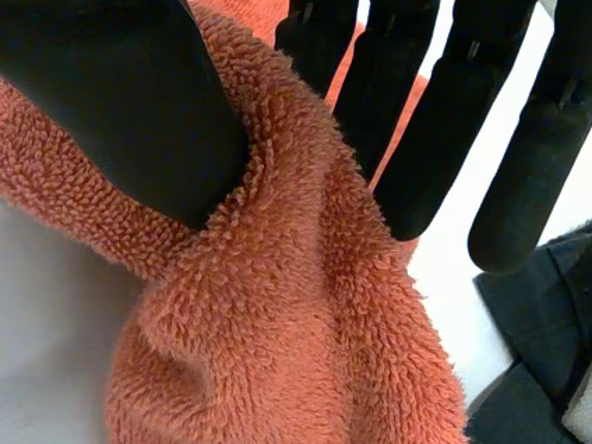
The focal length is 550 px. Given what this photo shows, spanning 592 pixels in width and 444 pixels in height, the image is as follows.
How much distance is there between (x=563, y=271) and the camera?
24.0 cm

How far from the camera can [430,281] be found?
249mm

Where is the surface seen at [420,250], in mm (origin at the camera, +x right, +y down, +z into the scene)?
(59, 14, 256)

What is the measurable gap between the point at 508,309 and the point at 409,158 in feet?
0.492

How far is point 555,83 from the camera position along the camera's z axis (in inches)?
4.40

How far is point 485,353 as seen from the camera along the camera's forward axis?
241 mm

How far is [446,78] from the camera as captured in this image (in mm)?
124

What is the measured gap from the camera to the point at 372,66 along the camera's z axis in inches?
5.06

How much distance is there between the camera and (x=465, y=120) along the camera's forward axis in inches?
4.89

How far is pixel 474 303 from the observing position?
0.254 m

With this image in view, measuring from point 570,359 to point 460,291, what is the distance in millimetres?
56

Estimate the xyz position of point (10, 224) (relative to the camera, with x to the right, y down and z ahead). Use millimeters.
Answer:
(-78, 1, 154)

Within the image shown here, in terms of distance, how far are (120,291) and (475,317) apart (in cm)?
16.3
